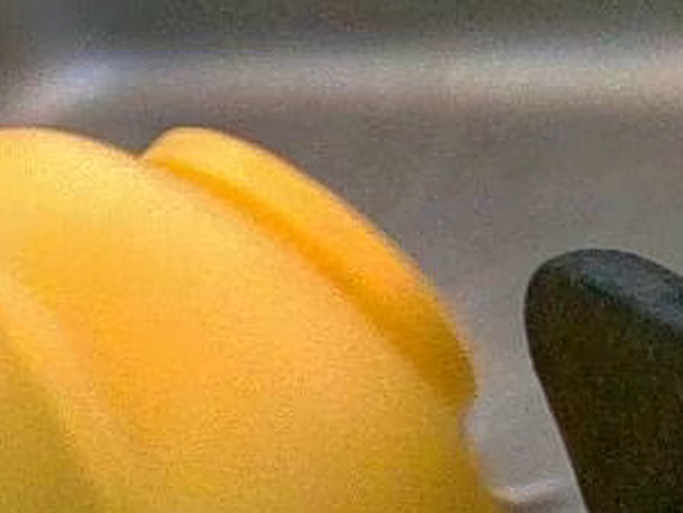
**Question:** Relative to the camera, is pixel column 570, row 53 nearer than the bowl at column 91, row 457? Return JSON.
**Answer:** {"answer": false}

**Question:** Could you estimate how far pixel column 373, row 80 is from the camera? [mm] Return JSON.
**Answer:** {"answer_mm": 337}

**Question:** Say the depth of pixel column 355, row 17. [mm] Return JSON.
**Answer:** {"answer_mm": 322}

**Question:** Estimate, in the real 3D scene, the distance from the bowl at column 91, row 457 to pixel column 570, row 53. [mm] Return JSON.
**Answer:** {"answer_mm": 281}

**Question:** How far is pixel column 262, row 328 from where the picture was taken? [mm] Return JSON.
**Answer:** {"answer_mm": 81}

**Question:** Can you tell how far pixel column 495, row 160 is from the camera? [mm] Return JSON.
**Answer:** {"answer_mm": 330}

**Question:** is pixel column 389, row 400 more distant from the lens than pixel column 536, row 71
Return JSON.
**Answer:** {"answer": false}

